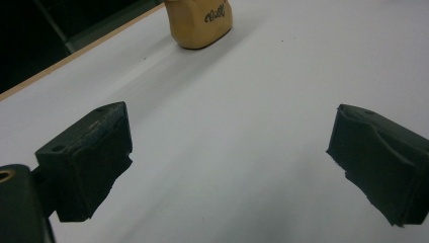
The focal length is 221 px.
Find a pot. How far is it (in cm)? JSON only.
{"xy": [199, 22], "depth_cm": 25.6}
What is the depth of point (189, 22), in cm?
25.6
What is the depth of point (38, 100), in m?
0.290
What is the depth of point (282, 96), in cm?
18.7
